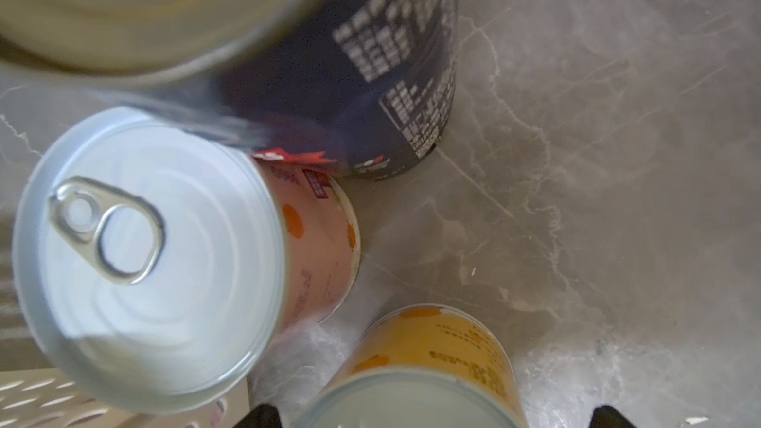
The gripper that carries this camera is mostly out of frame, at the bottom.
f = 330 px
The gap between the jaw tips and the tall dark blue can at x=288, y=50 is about 9.2 centimetres.
